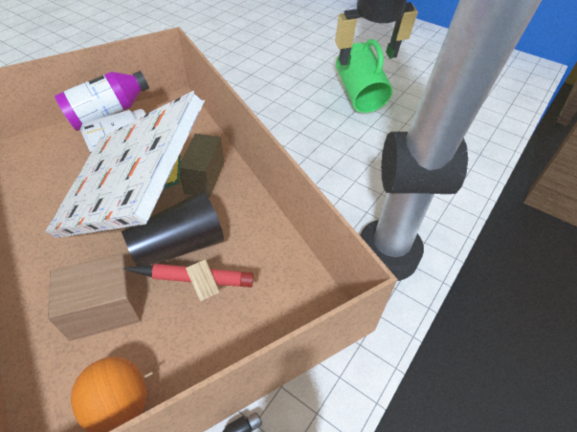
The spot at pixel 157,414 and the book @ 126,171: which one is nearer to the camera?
spot at pixel 157,414
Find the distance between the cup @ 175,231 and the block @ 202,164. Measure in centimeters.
13.0
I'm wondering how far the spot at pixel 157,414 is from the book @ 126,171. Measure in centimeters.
25.1
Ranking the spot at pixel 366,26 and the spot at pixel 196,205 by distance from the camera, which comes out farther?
spot at pixel 366,26
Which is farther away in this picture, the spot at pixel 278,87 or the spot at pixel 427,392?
spot at pixel 427,392
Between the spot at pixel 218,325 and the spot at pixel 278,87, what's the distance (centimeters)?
52.1
